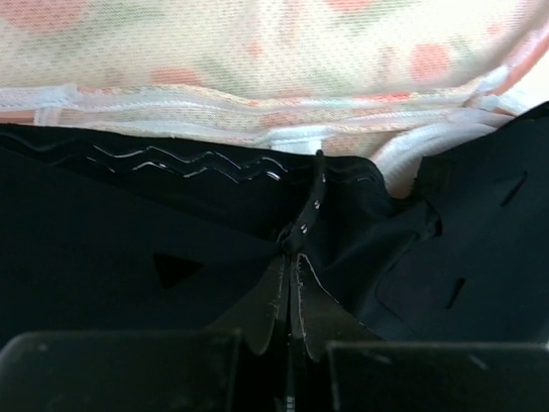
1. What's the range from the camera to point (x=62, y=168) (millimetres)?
Roughly 141 millimetres
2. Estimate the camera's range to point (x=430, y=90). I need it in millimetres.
Roughly 175 millimetres
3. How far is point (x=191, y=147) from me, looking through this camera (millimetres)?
Roughly 155 millimetres
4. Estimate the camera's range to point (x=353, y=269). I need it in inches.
Roughly 6.3 inches
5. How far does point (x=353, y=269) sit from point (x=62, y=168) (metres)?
Roughly 0.115 metres
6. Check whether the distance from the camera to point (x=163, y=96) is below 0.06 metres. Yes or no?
No
